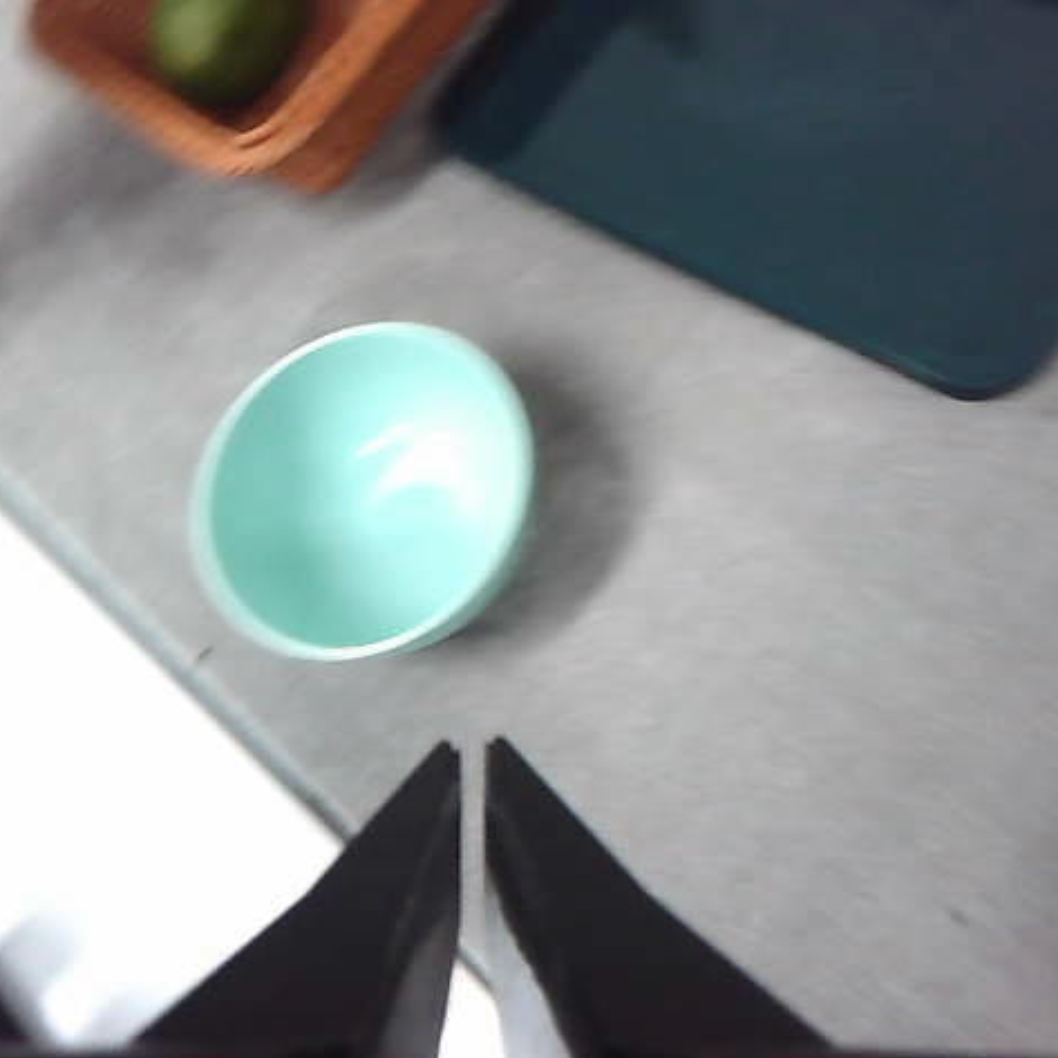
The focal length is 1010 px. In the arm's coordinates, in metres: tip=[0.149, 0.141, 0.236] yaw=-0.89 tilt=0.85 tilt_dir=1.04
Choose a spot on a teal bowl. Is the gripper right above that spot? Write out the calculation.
Teal bowl: pixel (363, 488)
Where the gripper would land: (722, 895)
Error right in the picture ≈ -0.121 m
Error up in the picture ≈ 0.149 m
Picture right, in the arm's axes = (cos(yaw), sin(yaw)) = (cos(-0.89), sin(-0.89)) = (0.629, -0.777)
Picture up, in the arm's axes = (-sin(yaw), cos(yaw)) = (0.777, 0.629)
Move = error right · picture right + error up · picture up = -0.121 · (0.629, -0.777) + 0.149 · (0.777, 0.629) = (0.040, 0.188) m
Goal = tip + move = (0.149, 0.141) + (0.040, 0.188) = (0.189, 0.329) m
Length of the move = √(0.040² + 0.188²) = 0.192 m
Lined up (within 0.02 m)? 0.192 ≥ 0.02, so no
